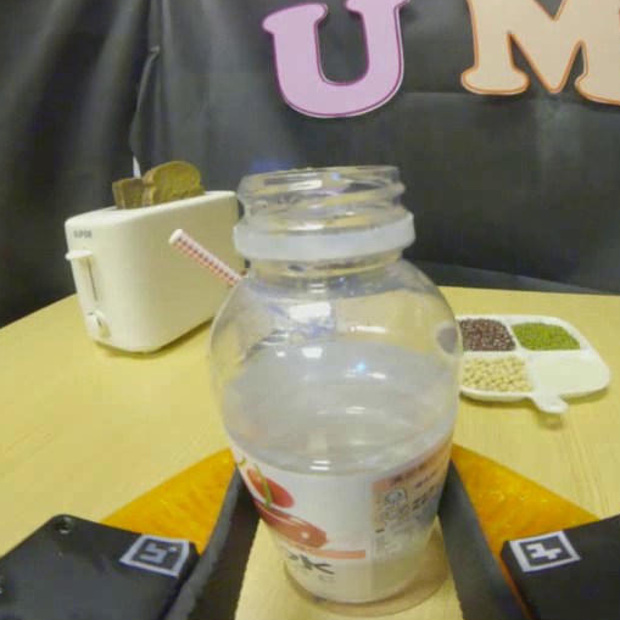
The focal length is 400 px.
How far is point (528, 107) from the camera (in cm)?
54.2
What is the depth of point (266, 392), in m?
0.083
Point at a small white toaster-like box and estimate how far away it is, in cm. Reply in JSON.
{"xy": [147, 291], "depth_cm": 36.8}
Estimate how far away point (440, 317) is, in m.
0.094
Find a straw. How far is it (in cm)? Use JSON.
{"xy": [191, 249], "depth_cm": 27.0}
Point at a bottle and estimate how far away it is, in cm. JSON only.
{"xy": [331, 330], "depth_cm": 8.4}
